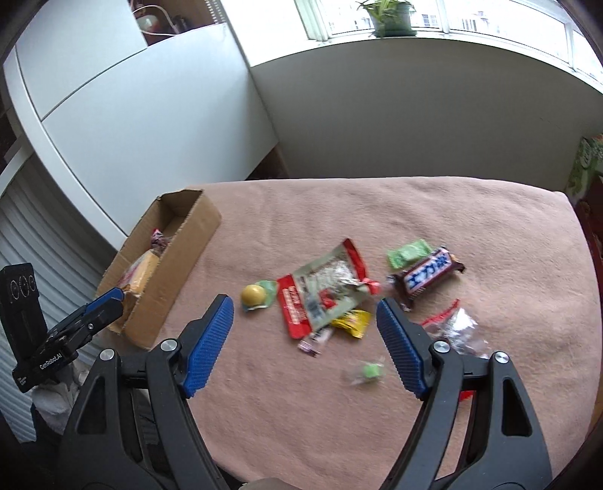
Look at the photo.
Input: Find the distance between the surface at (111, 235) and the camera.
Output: About 36.2 cm
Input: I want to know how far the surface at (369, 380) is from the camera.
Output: About 16.5 cm
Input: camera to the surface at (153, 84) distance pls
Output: About 37.1 cm
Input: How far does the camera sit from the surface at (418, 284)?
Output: About 18.7 cm
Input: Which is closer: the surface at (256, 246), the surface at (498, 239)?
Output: The surface at (498, 239)
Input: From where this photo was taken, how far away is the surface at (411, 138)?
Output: About 58.9 cm
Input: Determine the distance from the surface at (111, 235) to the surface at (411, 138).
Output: About 80.9 cm
